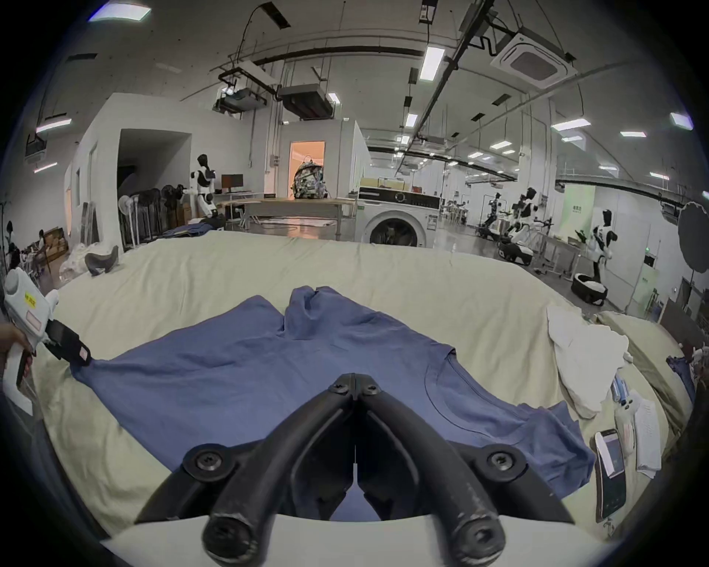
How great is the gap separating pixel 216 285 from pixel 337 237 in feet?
3.85

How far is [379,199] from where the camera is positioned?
1373 millimetres

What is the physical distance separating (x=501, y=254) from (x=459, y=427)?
4.58m

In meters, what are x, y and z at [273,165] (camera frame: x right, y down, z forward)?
(-2.484, -3.628, 5.501)

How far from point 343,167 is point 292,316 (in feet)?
21.08

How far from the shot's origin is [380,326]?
371 millimetres

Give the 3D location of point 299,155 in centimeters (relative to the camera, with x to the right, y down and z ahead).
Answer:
(-182.0, -423.6, 597.8)

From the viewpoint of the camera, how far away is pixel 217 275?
20.21 inches

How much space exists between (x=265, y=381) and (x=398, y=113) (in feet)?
29.30

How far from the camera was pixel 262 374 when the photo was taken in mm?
261

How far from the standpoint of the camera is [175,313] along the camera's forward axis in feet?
1.10

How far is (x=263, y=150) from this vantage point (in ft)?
16.21

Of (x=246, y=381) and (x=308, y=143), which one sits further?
(x=308, y=143)

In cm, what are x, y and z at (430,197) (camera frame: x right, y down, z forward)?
(53.5, -60.2, 133.2)

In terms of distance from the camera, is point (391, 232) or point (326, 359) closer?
point (326, 359)

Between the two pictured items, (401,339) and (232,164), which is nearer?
(401,339)

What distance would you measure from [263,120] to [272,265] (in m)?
6.63

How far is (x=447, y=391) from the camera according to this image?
0.25 m

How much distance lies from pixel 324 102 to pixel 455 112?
16.931 feet

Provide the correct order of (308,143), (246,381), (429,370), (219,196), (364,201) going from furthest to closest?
(308,143)
(219,196)
(364,201)
(429,370)
(246,381)

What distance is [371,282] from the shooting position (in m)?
0.55

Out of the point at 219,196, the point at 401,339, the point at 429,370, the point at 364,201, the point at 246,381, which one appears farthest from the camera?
the point at 219,196

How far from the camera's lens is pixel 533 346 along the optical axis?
1.057ft
